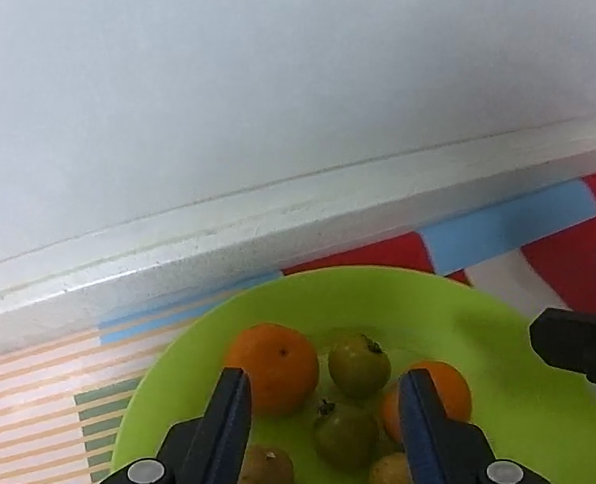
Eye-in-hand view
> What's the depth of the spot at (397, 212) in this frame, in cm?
27.5 centimetres.
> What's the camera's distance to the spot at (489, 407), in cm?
20.5 centimetres.
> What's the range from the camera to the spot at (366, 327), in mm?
239 millimetres.
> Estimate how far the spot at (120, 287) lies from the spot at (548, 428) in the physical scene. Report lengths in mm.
217 millimetres.
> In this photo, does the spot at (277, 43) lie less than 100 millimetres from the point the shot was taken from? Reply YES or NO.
NO.
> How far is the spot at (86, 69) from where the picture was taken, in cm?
17.5 centimetres.
